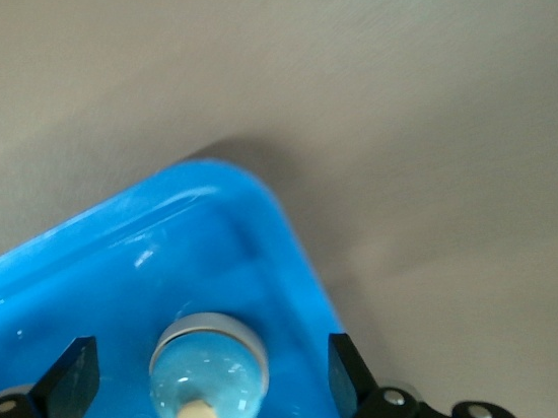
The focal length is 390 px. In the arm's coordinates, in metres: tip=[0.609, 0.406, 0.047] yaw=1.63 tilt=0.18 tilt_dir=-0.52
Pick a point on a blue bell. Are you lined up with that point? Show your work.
Blue bell: pixel (208, 370)
Going straight down, the gripper lands at: (226, 287)
Offset right in the image ≈ -0.005 m
Offset up in the image ≈ -0.027 m
Image right, in the arm's axes = (cos(yaw), sin(yaw)) = (cos(1.63), sin(1.63)) = (-0.059, 0.998)
Image up, in the arm's axes = (-sin(yaw), cos(yaw)) = (-0.998, -0.059)
Move = offset right × image right + offset up × image up = -0.005 × (-0.059, 0.998) + (-0.027) × (-0.998, -0.059) = (0.027, -0.003) m
Target = tip + move = (0.609, 0.406) + (0.027, -0.003) = (0.636, 0.403) m
Distance to move = √(0.027² + (-0.003)²) = 0.027 m
Lined up (within 0.02 m)? 0.027 ≥ 0.02, so no
